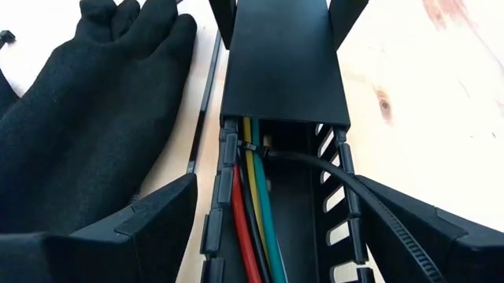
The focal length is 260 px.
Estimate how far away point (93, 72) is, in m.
0.14
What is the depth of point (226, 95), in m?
0.10
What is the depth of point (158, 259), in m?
0.07
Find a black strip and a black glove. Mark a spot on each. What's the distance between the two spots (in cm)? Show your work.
Black strip: pixel (194, 148), depth ≈ 14.0 cm
Black glove: pixel (87, 126), depth ≈ 12.7 cm
Gap in the image plane ≈ 5.3 cm
Depth gap = 14.0 - 12.7 = 1.3 cm
Total distance = sqrt(gap in the image plane^2 + depth gap^2) = sqrt(5.3^2 + 1.3^2) = 5.5 cm
